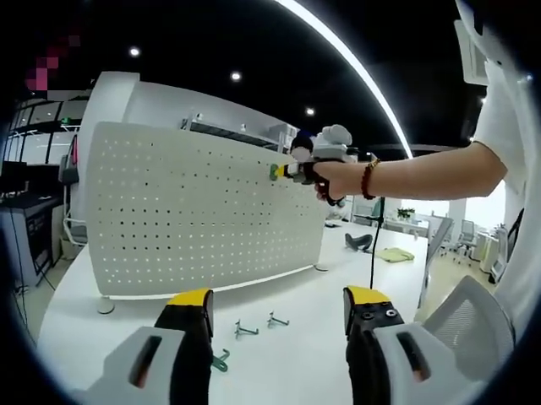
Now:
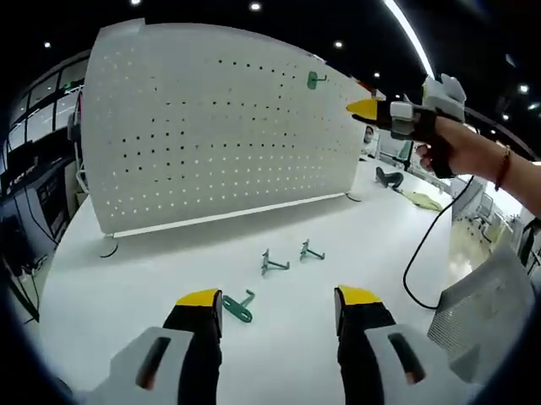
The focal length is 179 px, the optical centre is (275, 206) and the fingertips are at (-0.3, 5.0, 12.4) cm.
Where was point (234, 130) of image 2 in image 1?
[210, 211]
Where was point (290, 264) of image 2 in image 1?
[259, 330]
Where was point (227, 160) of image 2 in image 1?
[205, 237]
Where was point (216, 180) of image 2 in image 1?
[196, 253]
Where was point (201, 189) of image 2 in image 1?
[184, 260]
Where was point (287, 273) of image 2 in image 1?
[257, 337]
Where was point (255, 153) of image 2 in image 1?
[228, 231]
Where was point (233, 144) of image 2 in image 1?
[210, 223]
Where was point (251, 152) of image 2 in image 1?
[224, 230]
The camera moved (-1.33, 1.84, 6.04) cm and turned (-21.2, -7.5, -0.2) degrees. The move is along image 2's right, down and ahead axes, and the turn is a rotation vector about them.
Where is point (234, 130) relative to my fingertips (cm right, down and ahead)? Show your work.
In image 1: (210, 211)
Lens distortion: too large to triangulate
Depth: about 29.3 cm
Right of the camera: about -7.2 cm
Down from the camera: about -13.6 cm
Offset = (right, down, depth) - fingertips = (-7.2, -13.6, 29.3) - (-0.3, 5.0, 12.4) = (-6.9, -18.6, 16.9) cm
Between the fingers? no
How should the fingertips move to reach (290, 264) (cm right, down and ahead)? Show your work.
In image 1: (259, 330)
Lens distortion: too large to triangulate
Depth: about 27.6 cm
Right of the camera: about 2.4 cm
Down from the camera: about 9.3 cm
Offset = (right, down, depth) - fingertips = (2.4, 9.3, 27.6) - (-0.3, 5.0, 12.4) = (2.7, 4.3, 15.2) cm
Between the fingers? no
